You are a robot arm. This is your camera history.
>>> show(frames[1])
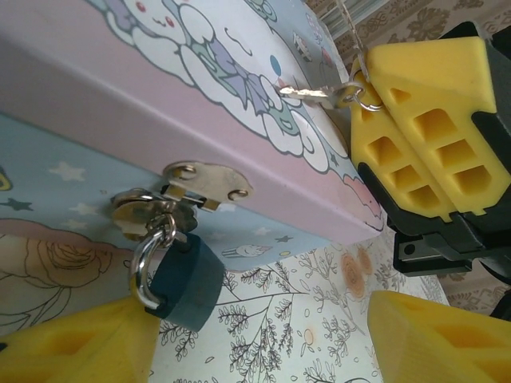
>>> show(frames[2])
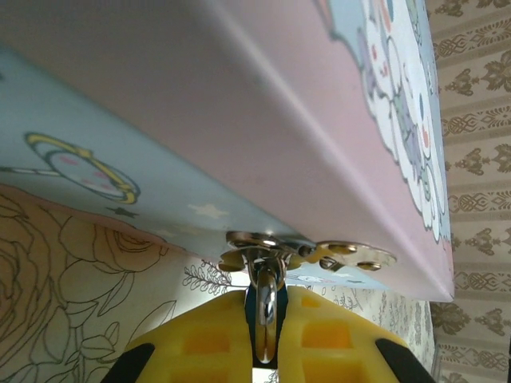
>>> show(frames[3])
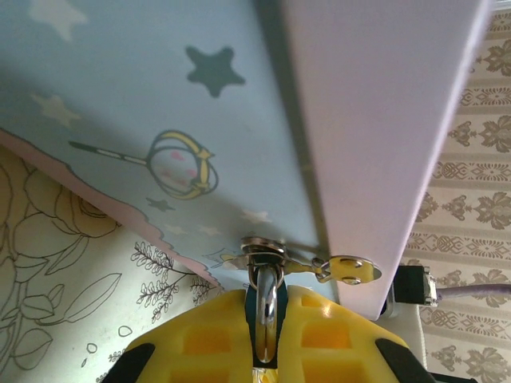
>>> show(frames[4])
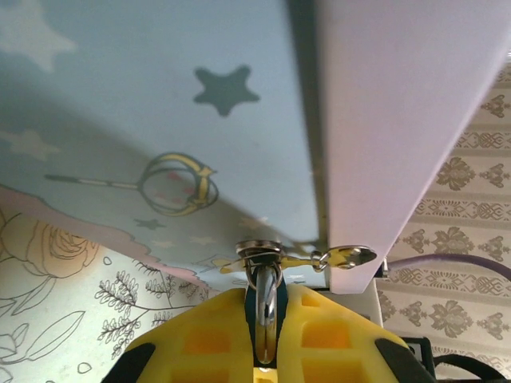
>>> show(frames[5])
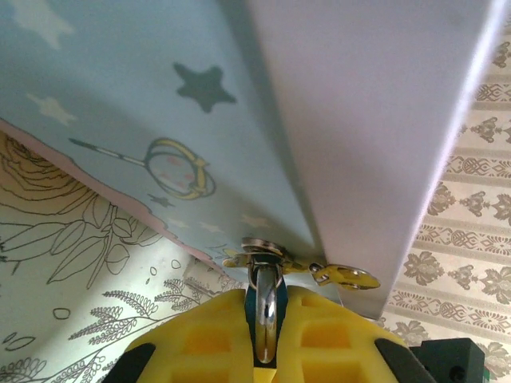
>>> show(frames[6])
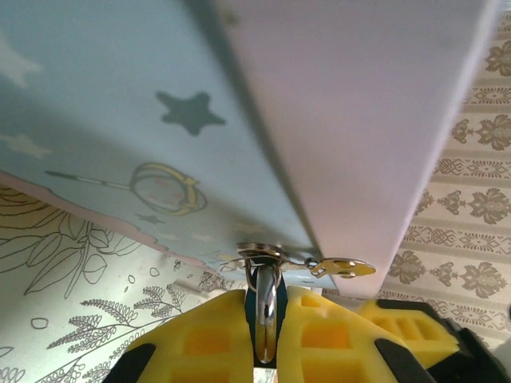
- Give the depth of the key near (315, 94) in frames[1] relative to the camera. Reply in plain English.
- Its depth is about 10.2 cm.
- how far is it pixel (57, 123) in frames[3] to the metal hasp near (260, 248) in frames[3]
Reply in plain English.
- Close to 5.3 cm.
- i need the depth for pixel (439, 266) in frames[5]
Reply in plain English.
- Roughly 60.0 cm.
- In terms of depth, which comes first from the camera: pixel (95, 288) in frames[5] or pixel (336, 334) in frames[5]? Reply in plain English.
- Pixel (336, 334) in frames[5] is nearer the lens.
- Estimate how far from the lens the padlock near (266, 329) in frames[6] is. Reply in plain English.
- That's 7.5 cm.
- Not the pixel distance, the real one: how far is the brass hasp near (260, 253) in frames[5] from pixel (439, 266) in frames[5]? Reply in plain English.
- Around 64.1 cm.
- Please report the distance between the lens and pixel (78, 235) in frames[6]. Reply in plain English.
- I'd say 9.4 cm.
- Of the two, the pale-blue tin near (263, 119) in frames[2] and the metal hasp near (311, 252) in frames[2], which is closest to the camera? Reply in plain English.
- The closer one is the pale-blue tin.
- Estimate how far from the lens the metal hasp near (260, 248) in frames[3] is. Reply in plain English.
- I'd estimate 8.3 cm.
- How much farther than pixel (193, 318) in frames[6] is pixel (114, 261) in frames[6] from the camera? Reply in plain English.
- Around 3.5 cm deeper.
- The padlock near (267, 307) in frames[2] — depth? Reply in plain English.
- About 7.3 cm.
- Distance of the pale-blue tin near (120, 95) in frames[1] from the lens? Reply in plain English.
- 4.4 cm, roughly.
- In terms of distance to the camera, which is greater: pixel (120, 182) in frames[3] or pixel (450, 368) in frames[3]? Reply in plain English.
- It's pixel (450, 368) in frames[3].
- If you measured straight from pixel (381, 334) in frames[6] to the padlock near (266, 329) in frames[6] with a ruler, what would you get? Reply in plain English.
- I get 2.6 cm.
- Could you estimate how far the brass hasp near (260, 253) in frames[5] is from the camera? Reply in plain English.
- Maybe 8.0 cm.
